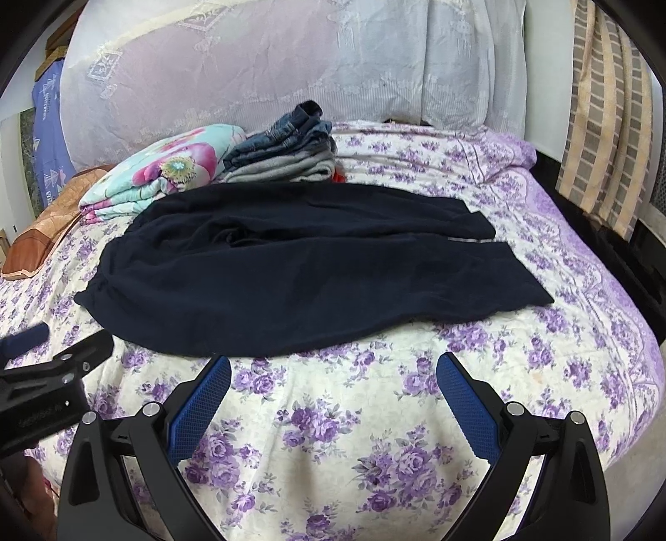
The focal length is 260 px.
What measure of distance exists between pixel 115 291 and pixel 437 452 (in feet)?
1.318

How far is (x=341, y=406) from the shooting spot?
19.3 cm

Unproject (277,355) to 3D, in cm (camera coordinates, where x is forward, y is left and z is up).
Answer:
(23.2, 5.4, -6.8)

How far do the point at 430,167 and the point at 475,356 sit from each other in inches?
22.16

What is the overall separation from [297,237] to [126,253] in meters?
0.270

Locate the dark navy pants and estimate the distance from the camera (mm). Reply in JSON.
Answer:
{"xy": [291, 266], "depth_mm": 303}

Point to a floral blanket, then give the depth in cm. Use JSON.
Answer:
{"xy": [167, 174], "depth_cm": 41.4}

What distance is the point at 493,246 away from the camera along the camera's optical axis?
1.220 feet

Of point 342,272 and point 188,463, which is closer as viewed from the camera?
point 188,463

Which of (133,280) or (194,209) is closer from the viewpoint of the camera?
(133,280)

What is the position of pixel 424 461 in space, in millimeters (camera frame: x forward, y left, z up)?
(154, -69, -137)

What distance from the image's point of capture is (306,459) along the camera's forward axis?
15.8 cm

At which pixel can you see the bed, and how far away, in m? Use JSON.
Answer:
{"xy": [541, 332], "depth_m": 0.241}

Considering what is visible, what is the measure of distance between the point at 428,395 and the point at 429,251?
205mm

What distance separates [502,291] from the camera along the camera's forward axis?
291 millimetres

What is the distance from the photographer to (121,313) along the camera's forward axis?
233 millimetres

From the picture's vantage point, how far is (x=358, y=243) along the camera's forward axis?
0.324m

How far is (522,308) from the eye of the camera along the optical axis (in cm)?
27.5

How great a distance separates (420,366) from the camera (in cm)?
22.2
